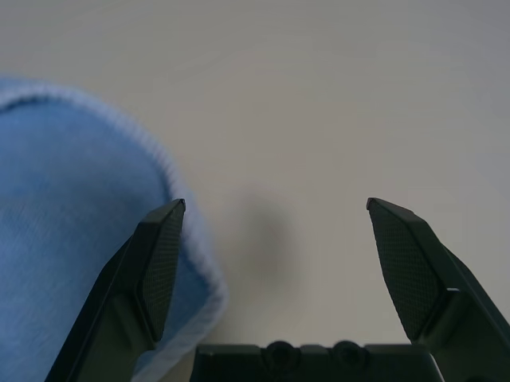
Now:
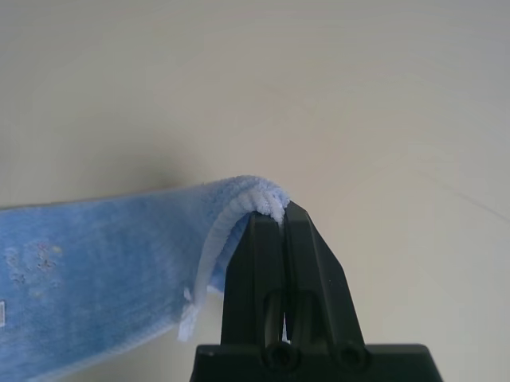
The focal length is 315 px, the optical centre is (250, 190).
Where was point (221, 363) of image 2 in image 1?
on the gripper
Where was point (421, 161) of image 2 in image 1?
out of view
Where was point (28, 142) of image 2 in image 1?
out of view
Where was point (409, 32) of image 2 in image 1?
out of view
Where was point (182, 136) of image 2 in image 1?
out of view
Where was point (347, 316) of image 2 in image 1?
on the gripper
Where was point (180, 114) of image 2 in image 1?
out of view
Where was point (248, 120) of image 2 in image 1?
out of view
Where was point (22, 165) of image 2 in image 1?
out of view
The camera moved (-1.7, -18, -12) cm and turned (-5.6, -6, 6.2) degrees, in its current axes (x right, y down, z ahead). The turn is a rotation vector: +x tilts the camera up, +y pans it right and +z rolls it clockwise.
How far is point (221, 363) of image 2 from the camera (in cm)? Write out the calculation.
Match in image 1: it moves with the camera, so can't triangulate
Estimated depth ≈ 6.2 cm
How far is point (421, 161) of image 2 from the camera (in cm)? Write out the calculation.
Match in image 1: out of view, so can't triangulate
Estimated depth ≈ 30.2 cm
